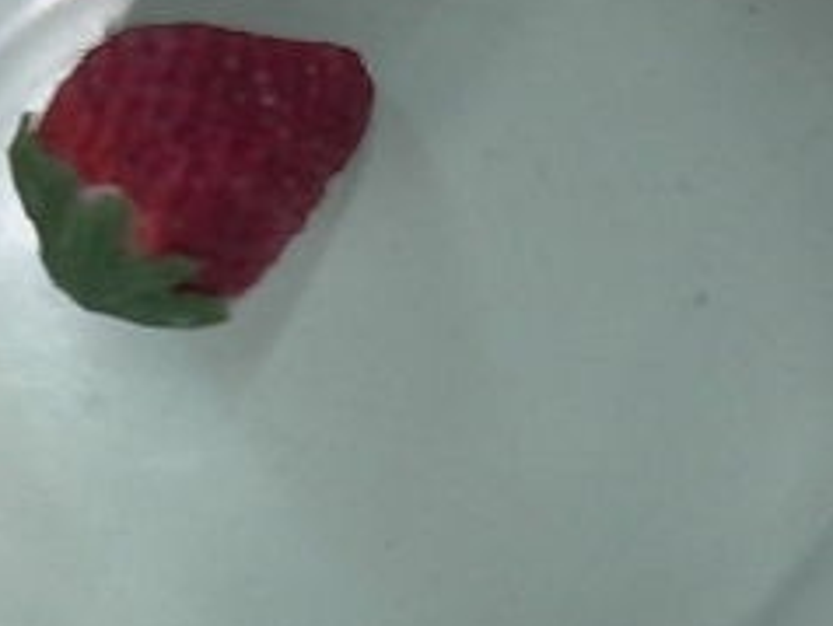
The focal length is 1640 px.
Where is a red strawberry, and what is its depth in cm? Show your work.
Location: (180, 155)
Edge pixels: (63, 289), (283, 39)
Apparent size = √((283 - 63)² + (289 - 39)²) = 333 px
True size ≈ 3.5 cm
Depth = focal length · true size / apparent size = 1640 · 3.5 / 333 = 17.2 cm
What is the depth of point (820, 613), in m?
0.210
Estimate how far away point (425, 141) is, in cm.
18.7
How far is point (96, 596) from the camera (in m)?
0.225
